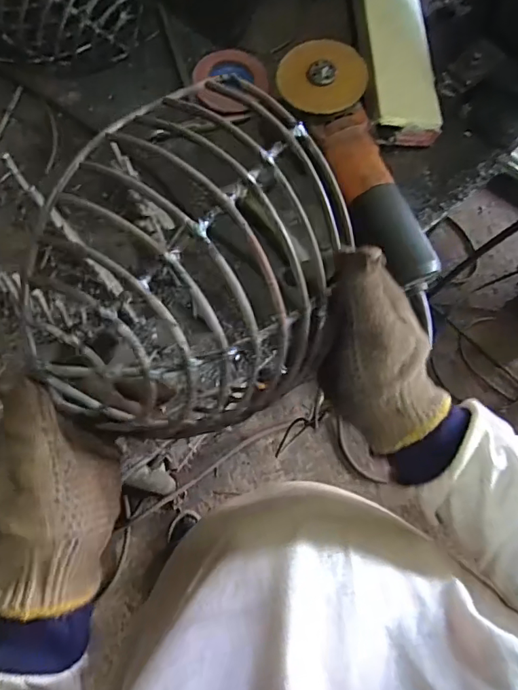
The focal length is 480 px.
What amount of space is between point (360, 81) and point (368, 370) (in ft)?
1.130

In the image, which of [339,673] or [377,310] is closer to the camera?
[339,673]

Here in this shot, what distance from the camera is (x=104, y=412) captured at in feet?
0.900

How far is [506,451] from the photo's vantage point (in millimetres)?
315

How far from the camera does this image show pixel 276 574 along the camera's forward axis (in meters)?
0.293

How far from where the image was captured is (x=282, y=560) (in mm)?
303

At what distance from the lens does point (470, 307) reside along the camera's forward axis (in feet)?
4.915

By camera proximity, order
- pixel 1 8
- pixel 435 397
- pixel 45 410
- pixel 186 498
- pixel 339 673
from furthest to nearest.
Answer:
pixel 186 498, pixel 1 8, pixel 435 397, pixel 45 410, pixel 339 673

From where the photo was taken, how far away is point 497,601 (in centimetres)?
34.3

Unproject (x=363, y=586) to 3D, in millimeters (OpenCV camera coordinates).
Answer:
(61, 141, 289)

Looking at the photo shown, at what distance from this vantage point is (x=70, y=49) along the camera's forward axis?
550 mm

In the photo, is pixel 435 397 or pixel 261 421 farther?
pixel 261 421

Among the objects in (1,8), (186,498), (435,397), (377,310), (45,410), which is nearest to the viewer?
(45,410)

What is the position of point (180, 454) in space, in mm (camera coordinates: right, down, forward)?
(-186, 259, 1142)

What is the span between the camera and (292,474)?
1323 mm

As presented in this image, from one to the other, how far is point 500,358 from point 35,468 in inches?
59.49

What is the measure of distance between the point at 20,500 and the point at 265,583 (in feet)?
0.482

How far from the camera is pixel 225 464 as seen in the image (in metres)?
1.311

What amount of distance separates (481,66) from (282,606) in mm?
581

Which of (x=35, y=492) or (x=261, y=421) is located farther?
(x=261, y=421)

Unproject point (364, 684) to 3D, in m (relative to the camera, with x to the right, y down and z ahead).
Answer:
(0.049, 0.158, 0.231)

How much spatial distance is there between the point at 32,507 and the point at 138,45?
1.903 ft

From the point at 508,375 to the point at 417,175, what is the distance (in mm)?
1076
